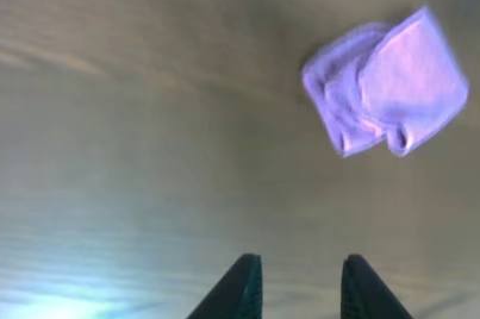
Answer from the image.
<question>How far forward, along the gripper's axis, is the purple cloth @ x=384, y=80 from the tips of the jaws?</question>
<answer>11.6 inches ahead.</answer>
<question>Estimate how far the purple cloth @ x=384, y=80 sits to the left or right of the gripper tips.</question>
<answer>3.3 inches to the right to line up with the purple cloth @ x=384, y=80.</answer>
